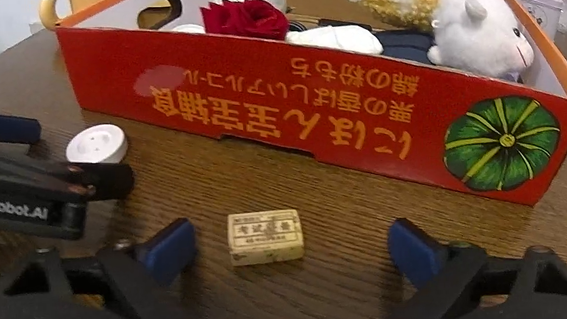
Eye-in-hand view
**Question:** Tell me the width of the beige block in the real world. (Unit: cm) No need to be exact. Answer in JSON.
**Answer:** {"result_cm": 3}

